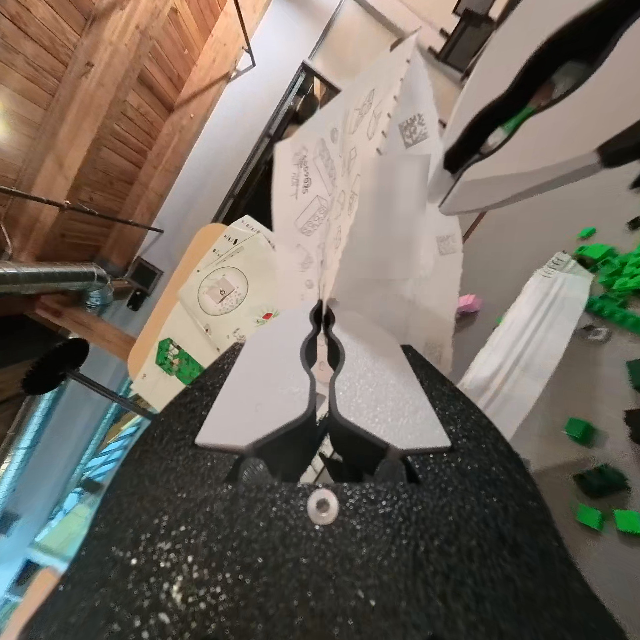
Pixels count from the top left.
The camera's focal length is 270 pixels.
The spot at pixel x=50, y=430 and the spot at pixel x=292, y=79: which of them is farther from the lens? the spot at pixel x=50, y=430
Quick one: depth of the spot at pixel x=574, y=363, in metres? around 0.17 m
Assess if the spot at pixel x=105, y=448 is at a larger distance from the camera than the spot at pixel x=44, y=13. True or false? true
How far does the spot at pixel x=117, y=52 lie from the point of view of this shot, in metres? around 2.20 m
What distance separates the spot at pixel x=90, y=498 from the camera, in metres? around 4.86 m
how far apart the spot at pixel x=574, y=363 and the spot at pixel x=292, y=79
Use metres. around 4.52 m
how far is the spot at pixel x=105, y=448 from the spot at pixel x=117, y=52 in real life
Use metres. around 5.58 m
